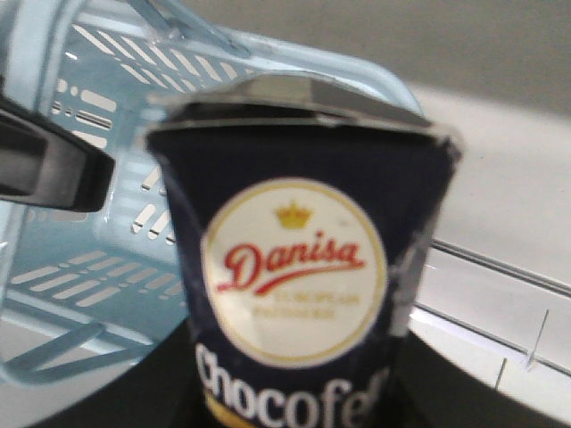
the spot at pixel (219, 218) camera depth: 6.5 centimeters
the spot at pixel (285, 211) camera depth: 6.4 centimeters
the spot at pixel (143, 50) camera depth: 28.2 centimeters
the spot at pixel (111, 51) camera depth: 31.9 centimeters
the spot at pixel (86, 102) camera depth: 37.2 centimeters
the spot at pixel (228, 320) camera depth: 7.7 centimeters
the spot at pixel (39, 60) distance to camera: 13.7 centimeters
